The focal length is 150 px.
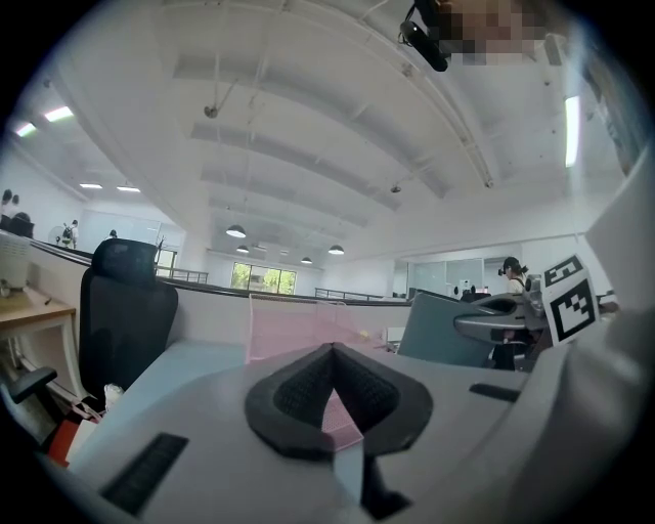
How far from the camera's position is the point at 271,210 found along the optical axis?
4621 mm

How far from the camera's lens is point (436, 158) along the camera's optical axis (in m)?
2.189

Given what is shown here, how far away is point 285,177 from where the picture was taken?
3423mm

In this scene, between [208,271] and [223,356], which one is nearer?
[223,356]

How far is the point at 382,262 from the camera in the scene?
15.381 ft

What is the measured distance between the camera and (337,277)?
5.973m

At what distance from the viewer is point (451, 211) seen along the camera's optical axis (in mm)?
2908

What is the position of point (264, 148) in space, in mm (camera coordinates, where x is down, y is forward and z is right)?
(-2329, 2542, -1299)

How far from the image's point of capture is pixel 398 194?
3.624 metres

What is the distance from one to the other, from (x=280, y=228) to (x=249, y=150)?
307.0cm

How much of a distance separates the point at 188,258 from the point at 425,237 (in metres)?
7.165

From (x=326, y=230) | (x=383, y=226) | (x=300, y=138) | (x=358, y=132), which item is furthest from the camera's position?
(x=326, y=230)

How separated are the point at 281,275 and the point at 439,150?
5834mm

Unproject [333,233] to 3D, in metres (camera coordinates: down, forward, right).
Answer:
(-1.172, 5.765, 0.140)

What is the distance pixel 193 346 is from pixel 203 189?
5.064 meters

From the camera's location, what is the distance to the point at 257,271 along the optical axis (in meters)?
5.468

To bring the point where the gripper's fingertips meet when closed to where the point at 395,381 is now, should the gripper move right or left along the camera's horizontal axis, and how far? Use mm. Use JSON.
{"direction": "right", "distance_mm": 22}

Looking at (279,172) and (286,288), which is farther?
(286,288)

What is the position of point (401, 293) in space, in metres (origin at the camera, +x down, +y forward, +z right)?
(0.934, 4.767, 2.370)

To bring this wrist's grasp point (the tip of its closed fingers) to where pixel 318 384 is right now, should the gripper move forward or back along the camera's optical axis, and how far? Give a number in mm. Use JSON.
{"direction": "back", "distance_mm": 28}

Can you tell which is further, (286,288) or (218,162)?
(286,288)

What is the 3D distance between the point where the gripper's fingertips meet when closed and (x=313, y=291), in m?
6.190

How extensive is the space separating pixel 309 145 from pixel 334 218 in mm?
2539

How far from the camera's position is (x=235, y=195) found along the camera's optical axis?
390.3cm

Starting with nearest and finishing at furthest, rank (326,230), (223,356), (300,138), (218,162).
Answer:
1. (223,356)
2. (300,138)
3. (218,162)
4. (326,230)

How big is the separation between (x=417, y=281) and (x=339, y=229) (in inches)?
131.44

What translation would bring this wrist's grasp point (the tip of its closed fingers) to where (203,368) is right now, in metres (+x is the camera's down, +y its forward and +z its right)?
(0.293, 0.259, -0.427)
